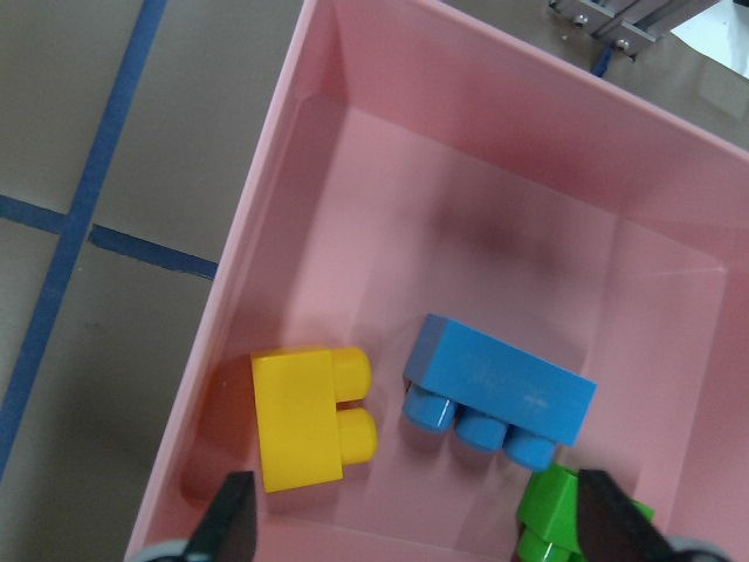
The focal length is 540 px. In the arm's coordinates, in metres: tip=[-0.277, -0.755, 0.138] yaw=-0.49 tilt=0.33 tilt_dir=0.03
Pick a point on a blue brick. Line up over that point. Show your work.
Blue brick: pixel (503, 392)
Spot straight below the gripper: (340, 410)
Offset right in the image ~ 0.084 m
Offset up in the image ~ 0.005 m
Image right, in the arm's axes = (cos(yaw), sin(yaw)) = (cos(-0.49), sin(-0.49)) = (0.882, -0.471)
Image up, in the arm's axes = (-sin(yaw), cos(yaw)) = (0.471, 0.882)
Move = offset right * image right + offset up * image up = 0.084 * (0.882, -0.471) + 0.005 * (0.471, 0.882) = (0.076, -0.035) m
New position = tip + move = (-0.277, -0.755) + (0.076, -0.035) = (-0.201, -0.790) m
Distance to move = sqrt(0.076**2 + (-0.035)**2) = 0.084 m
Lined up before the move (within 0.02 m)? 0.084 >= 0.02, so no
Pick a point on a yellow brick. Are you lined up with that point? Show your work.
Yellow brick: pixel (302, 423)
Spot straight below the gripper: (340, 410)
Offset right in the image ~ -0.020 m
Offset up in the image ~ -0.003 m
Image right, in the arm's axes = (cos(yaw), sin(yaw)) = (cos(-0.49), sin(-0.49)) = (0.882, -0.471)
Image up, in the arm's axes = (-sin(yaw), cos(yaw)) = (0.471, 0.882)
Move = offset right * image right + offset up * image up = -0.020 * (0.882, -0.471) + (-0.003) * (0.471, 0.882) = (-0.019, 0.007) m
New position = tip + move = (-0.277, -0.755) + (-0.019, 0.007) = (-0.296, -0.748) m
Distance to move = sqrt((-0.019)**2 + 0.007**2) = 0.02025 m
Lined up (within 0.02 m)? 0.02025 >= 0.02, so no
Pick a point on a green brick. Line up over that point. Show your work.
Green brick: pixel (562, 509)
Spot straight below the gripper: (340, 410)
Offset right in the image ~ 0.119 m
Offset up in the image ~ -0.060 m
Image right, in the arm's axes = (cos(yaw), sin(yaw)) = (cos(-0.49), sin(-0.49)) = (0.882, -0.471)
Image up, in the arm's axes = (-sin(yaw), cos(yaw)) = (0.471, 0.882)
Move = offset right * image right + offset up * image up = 0.119 * (0.882, -0.471) + (-0.060) * (0.471, 0.882) = (0.077, -0.109) m
New position = tip + move = (-0.277, -0.755) + (0.077, -0.109) = (-0.200, -0.864) m
Distance to move = sqrt(0.077**2 + (-0.109)**2) = 0.133 m
Lined up before the move (within 0.02 m)? 0.133 >= 0.02, so no
